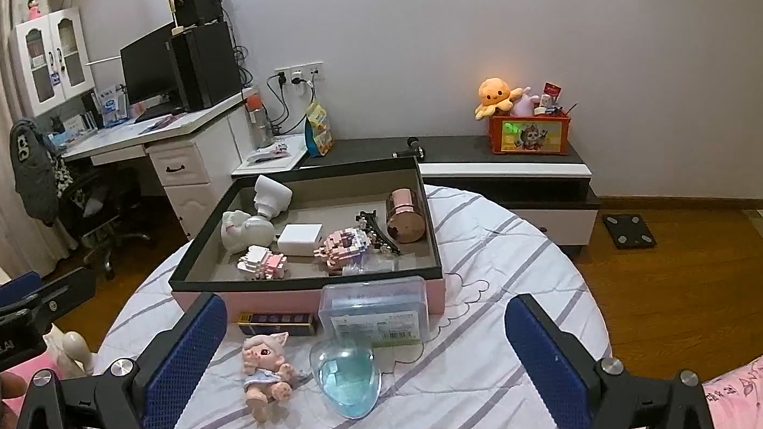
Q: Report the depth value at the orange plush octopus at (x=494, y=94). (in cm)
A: 116.8
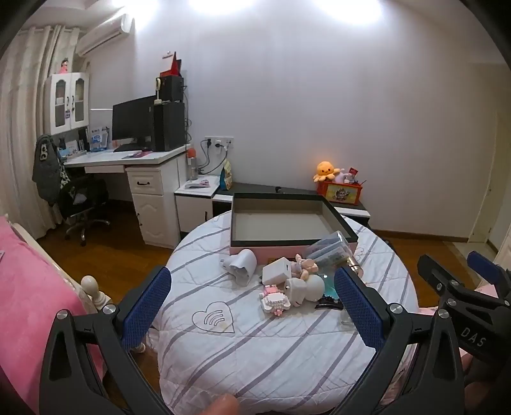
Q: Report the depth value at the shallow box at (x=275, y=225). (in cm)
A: 52.5
